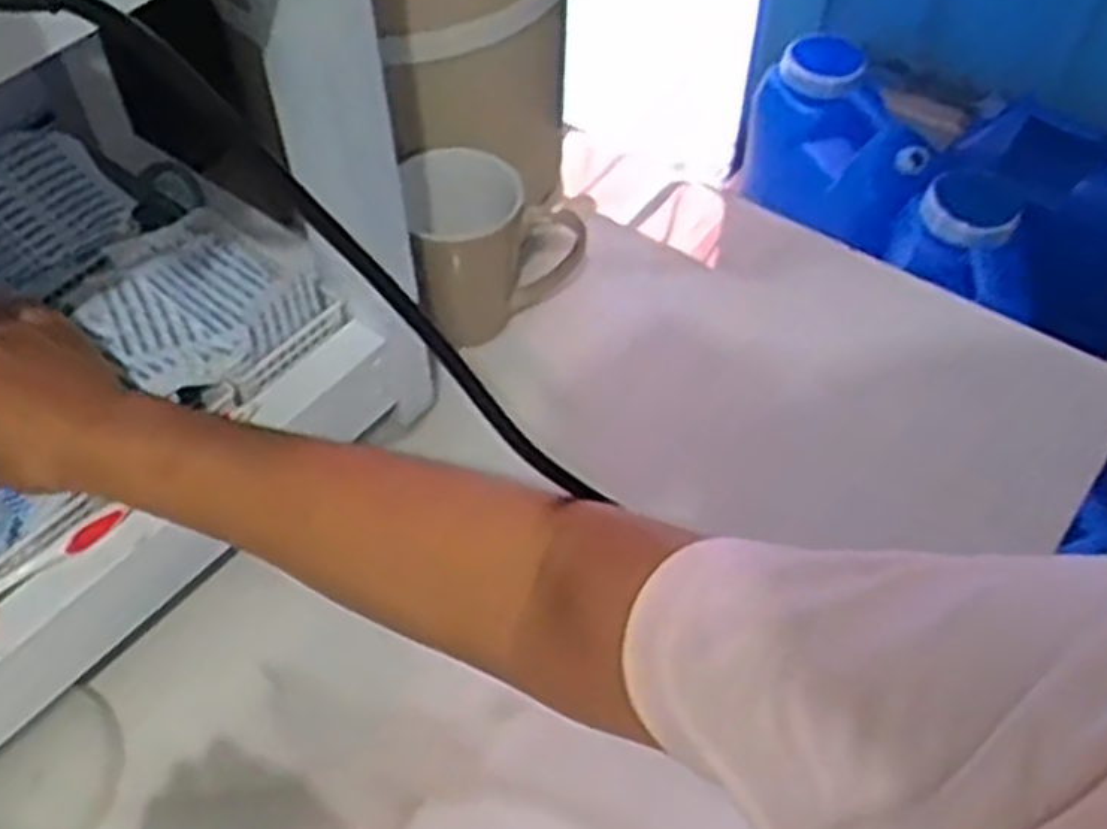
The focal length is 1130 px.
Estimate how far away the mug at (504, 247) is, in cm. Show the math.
Edge pixels: (465, 147), (465, 348)
True size ≈ 12.1 cm
Size in pixels = 348 - 147 = 201 px
Depth = focal length · true size / size in pixels = 1130 · 12.1 / 201 = 68.0 cm
